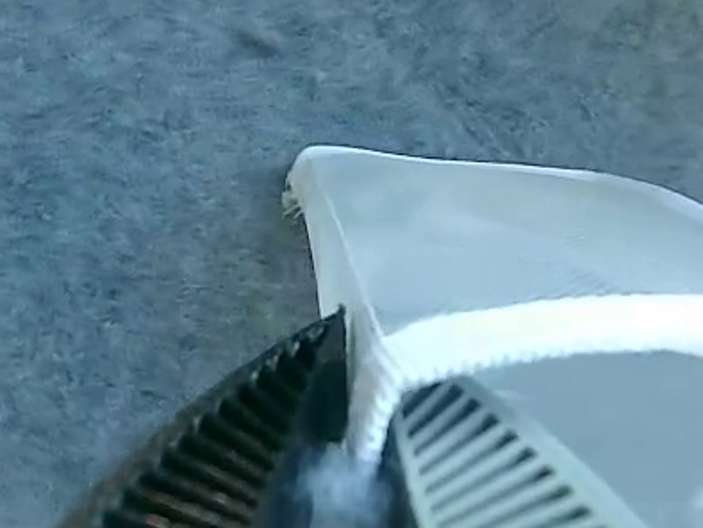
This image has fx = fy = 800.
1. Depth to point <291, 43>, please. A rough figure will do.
31 centimeters
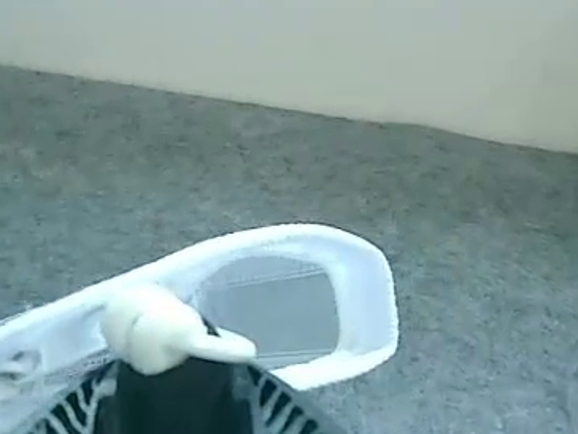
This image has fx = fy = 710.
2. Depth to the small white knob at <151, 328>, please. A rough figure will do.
11 centimeters
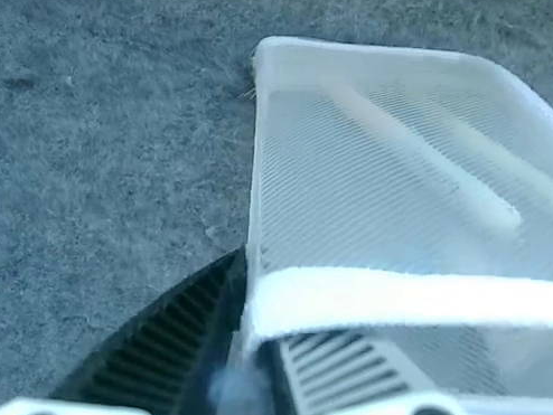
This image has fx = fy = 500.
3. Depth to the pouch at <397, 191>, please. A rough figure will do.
25 centimeters
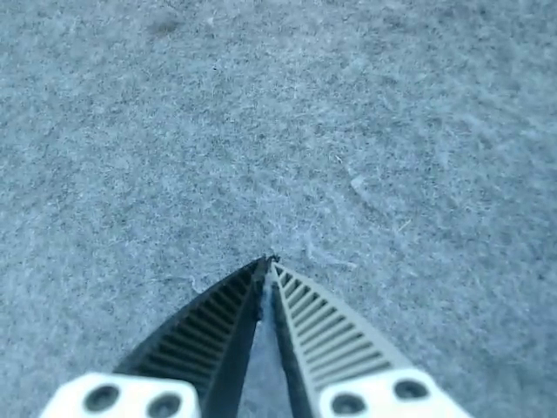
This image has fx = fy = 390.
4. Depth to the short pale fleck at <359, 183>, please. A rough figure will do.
17 centimeters
